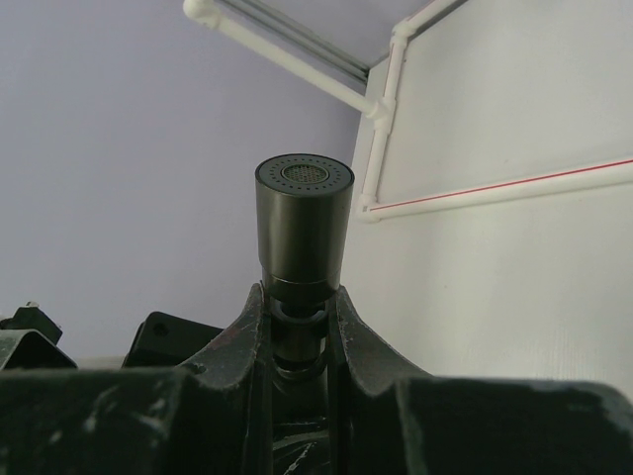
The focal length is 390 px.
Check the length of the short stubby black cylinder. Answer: 5 cm.
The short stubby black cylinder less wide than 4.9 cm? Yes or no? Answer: Yes.
